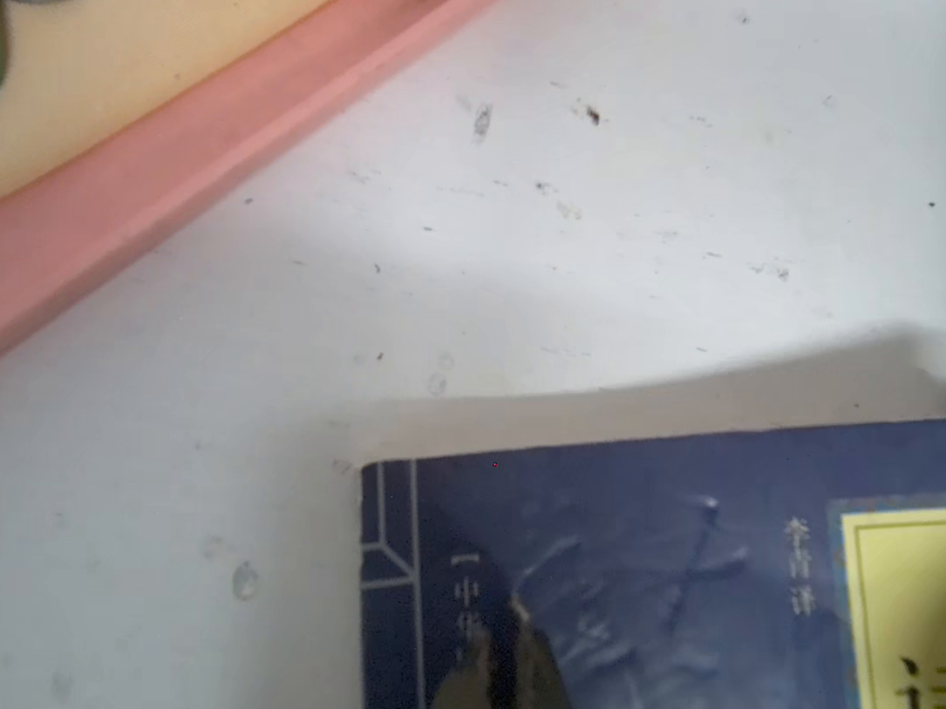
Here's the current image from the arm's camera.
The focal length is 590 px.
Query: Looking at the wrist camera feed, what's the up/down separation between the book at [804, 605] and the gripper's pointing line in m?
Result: up by 0.010 metres
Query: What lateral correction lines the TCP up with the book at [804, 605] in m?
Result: right by 0.047 metres
